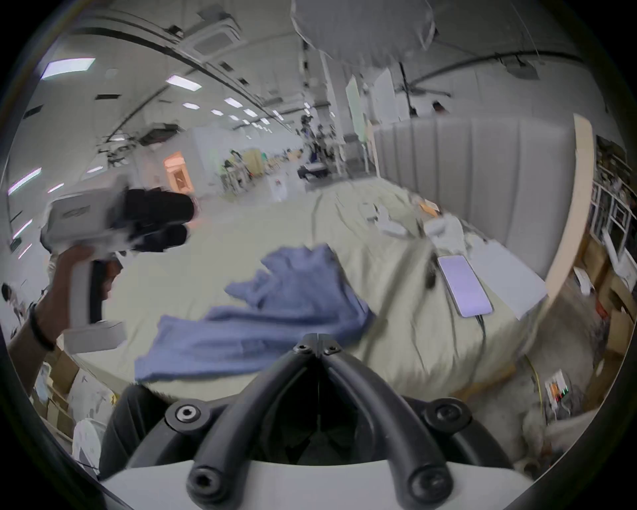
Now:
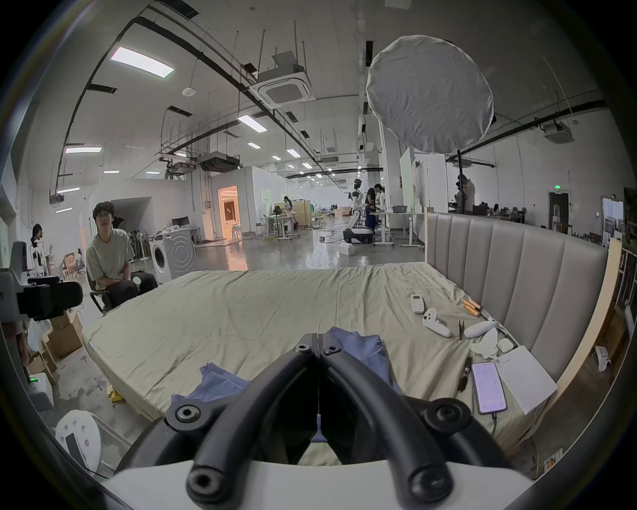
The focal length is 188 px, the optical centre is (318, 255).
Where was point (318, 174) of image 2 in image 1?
[264, 120]
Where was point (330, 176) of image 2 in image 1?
[277, 119]
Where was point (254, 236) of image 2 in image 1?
[210, 197]
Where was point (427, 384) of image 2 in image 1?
[388, 283]
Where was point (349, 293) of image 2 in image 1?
[297, 214]
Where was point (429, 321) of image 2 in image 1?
[381, 221]
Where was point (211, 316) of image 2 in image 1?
[166, 274]
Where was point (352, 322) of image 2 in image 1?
[300, 239]
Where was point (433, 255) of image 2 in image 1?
[384, 168]
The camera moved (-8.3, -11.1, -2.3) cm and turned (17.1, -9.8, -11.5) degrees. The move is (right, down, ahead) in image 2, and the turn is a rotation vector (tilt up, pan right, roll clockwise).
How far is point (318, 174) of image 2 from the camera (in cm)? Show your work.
In image 1: (264, 120)
Lens distortion: too large to triangulate
Depth: about 689.4 cm
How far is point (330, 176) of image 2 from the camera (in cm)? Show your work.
In image 1: (277, 119)
Lens distortion: too large to triangulate
Depth: about 680.7 cm
